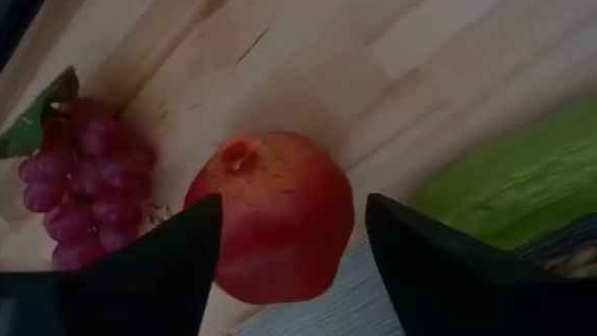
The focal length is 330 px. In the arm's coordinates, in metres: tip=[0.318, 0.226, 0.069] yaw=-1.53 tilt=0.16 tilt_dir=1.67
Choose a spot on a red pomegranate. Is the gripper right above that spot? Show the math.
Red pomegranate: pixel (273, 212)
Going straight down, the gripper lands at: (303, 197)
Offset right in the image ≈ -0.010 m
Offset up in the image ≈ -0.004 m
Image right, in the arm's axes = (cos(yaw), sin(yaw)) = (cos(-1.53), sin(-1.53)) = (0.041, -0.999)
Image up, in the arm's axes = (-sin(yaw), cos(yaw)) = (0.999, 0.041)
Move = offset right × image right + offset up × image up = -0.010 × (0.041, -0.999) + (-0.004) × (0.999, 0.041) = (-0.004, 0.010) m
Goal = tip + move = (0.318, 0.226) + (-0.004, 0.010) = (0.314, 0.236) m
Length of the move = √((-0.004)² + 0.010²) = 0.011 m
Lined up (within 0.02 m)? 0.011 < 0.02, so yes
